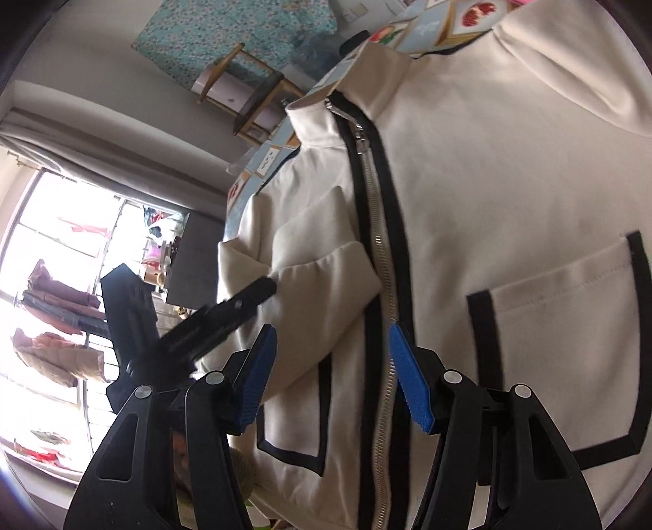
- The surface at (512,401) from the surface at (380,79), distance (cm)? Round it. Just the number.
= 28
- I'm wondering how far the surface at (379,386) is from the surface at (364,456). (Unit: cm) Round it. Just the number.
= 5
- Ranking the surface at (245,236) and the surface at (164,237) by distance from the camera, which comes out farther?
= surface at (164,237)
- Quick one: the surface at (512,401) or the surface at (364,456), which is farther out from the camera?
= surface at (364,456)
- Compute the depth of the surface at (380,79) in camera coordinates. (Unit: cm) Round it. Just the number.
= 20
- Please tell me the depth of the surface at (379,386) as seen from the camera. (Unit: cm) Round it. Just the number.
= 15
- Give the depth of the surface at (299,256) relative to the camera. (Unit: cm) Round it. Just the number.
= 21
